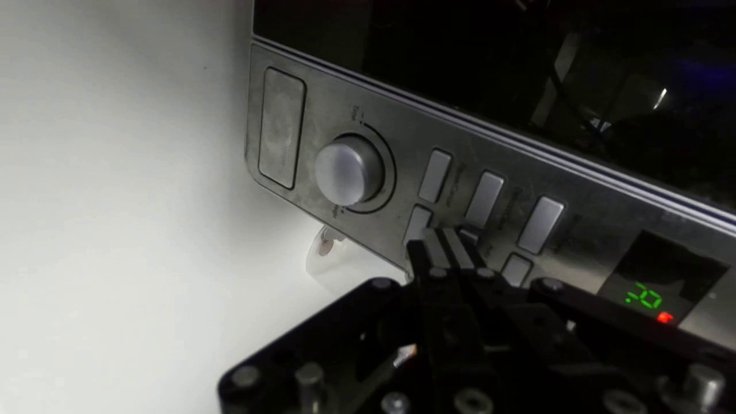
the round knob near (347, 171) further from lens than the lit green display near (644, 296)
yes
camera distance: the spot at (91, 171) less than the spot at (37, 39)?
no
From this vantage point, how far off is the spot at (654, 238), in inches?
5.0 inches
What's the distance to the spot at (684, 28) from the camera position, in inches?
4.2 inches
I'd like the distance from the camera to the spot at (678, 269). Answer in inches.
4.9 inches
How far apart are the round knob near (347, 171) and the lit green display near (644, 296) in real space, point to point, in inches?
4.4 inches
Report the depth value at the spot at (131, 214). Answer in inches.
7.9 inches
